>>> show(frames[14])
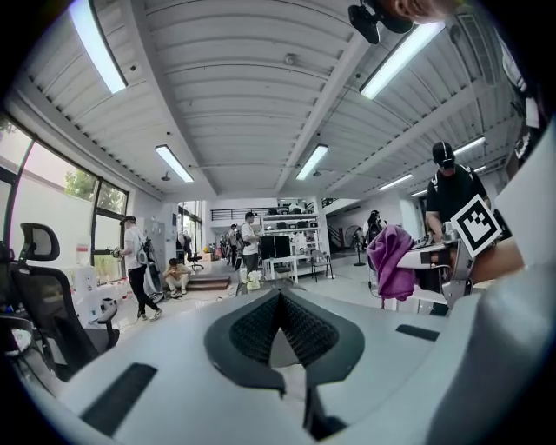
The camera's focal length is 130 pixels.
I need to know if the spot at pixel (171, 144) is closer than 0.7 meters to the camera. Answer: no
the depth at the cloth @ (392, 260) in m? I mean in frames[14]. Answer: about 0.18 meters
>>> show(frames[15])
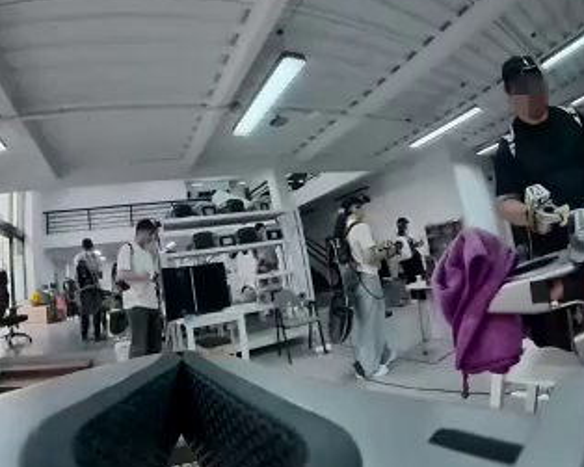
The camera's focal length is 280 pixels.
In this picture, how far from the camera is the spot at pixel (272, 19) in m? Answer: about 1.70 meters
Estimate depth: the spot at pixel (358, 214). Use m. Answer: about 2.78 meters
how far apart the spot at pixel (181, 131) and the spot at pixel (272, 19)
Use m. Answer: about 1.95 meters
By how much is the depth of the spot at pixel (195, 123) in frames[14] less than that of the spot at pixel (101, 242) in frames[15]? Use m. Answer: 2.63 meters
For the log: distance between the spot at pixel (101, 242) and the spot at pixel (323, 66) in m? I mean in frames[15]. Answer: about 4.37 meters
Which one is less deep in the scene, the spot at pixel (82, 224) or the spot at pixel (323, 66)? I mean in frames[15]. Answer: the spot at pixel (323, 66)
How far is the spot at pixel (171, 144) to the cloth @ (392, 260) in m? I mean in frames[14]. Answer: about 3.04 meters
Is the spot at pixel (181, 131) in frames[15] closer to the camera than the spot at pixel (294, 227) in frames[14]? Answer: yes
